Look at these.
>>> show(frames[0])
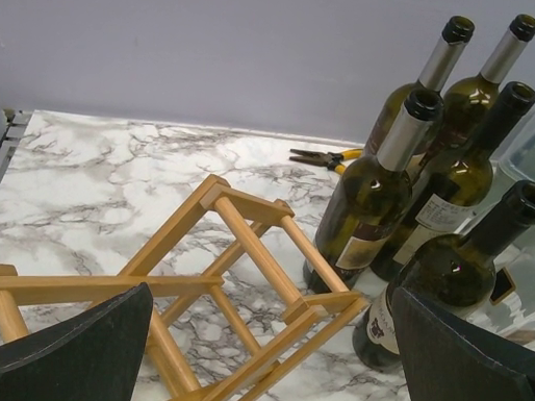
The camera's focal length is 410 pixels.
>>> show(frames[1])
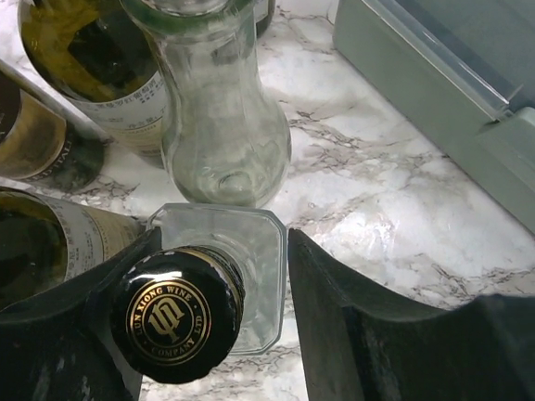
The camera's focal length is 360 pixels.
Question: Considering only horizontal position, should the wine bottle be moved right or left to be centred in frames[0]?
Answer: left

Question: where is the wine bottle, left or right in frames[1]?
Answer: left

